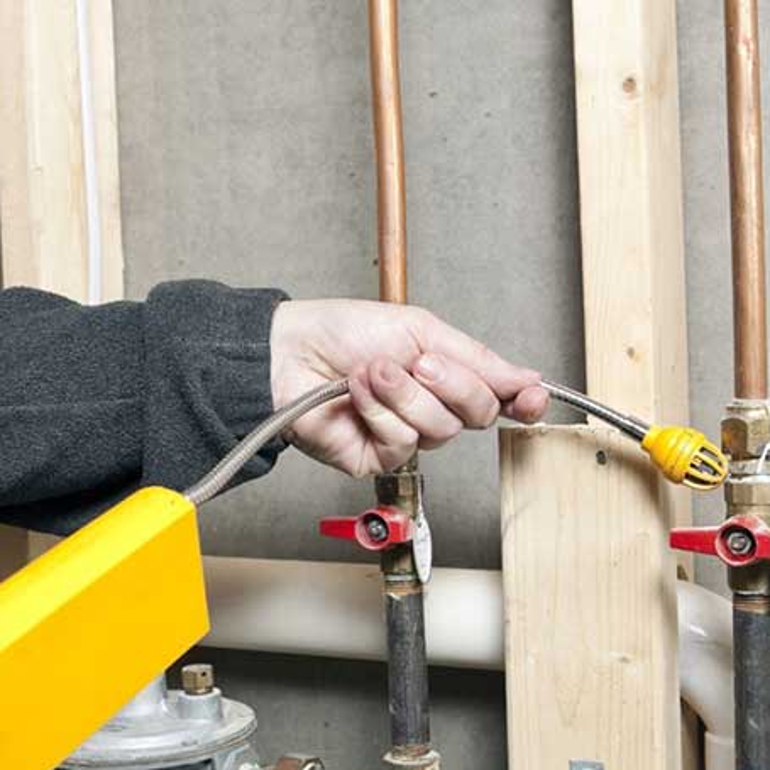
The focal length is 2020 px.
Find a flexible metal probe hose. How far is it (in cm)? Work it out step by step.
Location: (681, 454)
Edges: (193, 484), (721, 454)
Size in the image = √((721 − 193)² + (484 − 454)²) = 529 px
True size ≈ 23.8 cm
Depth = focal length × true size / size in the image = 2020 × 23.8 / 529 = 90.9 cm
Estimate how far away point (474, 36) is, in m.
1.08
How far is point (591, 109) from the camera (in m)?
0.97
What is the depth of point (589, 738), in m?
0.99
